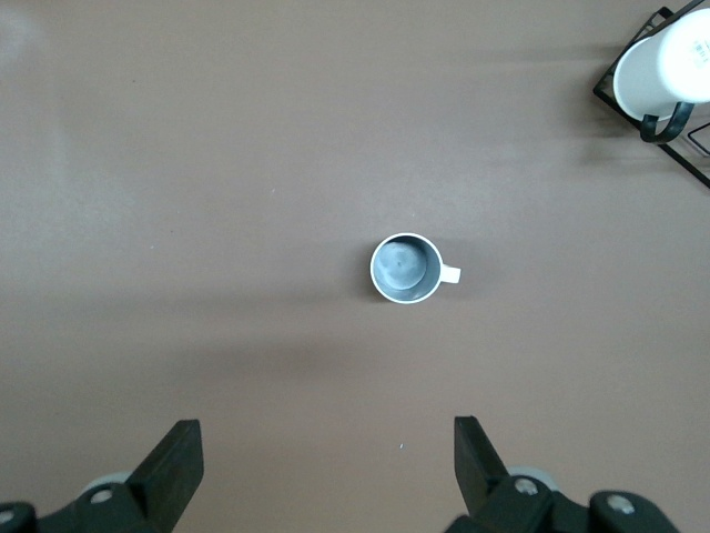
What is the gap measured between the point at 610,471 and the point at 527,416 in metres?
0.143

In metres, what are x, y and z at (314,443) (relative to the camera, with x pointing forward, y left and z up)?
(0.608, 0.061, -0.249)

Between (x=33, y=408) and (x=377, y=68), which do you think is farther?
(x=33, y=408)

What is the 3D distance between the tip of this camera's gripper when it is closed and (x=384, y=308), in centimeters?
43.0

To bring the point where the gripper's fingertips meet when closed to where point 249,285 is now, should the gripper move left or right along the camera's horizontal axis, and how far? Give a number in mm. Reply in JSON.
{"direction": "left", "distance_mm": 139}

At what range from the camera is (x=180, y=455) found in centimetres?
13.2

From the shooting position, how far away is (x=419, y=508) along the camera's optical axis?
61.1cm

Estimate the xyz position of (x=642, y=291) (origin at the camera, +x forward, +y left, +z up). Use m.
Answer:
(0.580, -0.389, -0.032)

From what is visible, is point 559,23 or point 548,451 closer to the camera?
point 559,23

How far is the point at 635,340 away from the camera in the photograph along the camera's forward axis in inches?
23.05

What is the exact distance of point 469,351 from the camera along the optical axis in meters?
0.593

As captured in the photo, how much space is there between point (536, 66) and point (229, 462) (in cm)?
69.0

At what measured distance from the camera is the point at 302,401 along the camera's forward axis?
604 millimetres

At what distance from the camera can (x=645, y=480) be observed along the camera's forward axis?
599 millimetres

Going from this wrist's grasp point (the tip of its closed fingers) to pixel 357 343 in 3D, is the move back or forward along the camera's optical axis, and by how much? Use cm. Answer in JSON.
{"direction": "forward", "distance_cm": 43.2}

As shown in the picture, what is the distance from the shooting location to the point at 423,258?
582mm

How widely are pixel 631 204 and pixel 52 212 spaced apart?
79.4 centimetres

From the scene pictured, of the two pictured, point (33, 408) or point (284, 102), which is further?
point (33, 408)

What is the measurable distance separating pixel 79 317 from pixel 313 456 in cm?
38.6

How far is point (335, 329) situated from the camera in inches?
23.43

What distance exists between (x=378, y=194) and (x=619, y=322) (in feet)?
1.225

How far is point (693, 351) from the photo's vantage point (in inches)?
23.01

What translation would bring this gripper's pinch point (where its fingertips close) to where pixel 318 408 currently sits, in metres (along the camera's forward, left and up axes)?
(0.440, 0.044, -0.137)

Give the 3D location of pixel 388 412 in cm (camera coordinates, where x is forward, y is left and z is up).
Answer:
(60.2, -4.4, -20.2)

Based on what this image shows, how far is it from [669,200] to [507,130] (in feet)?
0.779
